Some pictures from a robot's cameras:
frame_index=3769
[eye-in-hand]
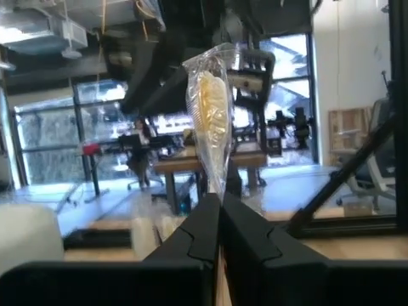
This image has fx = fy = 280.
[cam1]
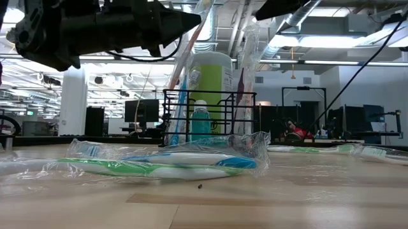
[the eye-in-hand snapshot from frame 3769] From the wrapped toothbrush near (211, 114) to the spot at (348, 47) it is 4.50 metres.
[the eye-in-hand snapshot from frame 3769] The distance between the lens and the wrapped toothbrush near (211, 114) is 0.12 metres.
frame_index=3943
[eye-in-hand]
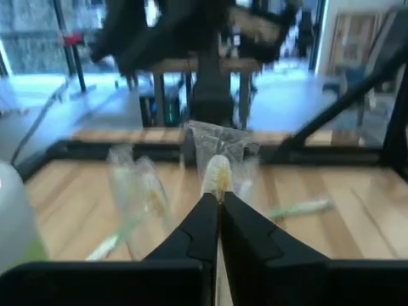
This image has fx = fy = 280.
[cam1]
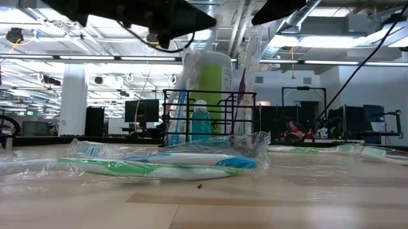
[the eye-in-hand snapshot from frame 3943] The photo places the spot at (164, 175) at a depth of 0.55 metres.
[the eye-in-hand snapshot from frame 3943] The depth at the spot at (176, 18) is 0.17 metres.
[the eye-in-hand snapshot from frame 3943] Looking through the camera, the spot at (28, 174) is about 0.55 metres away.
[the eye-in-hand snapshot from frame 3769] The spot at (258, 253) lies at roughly 0.06 metres from the camera.
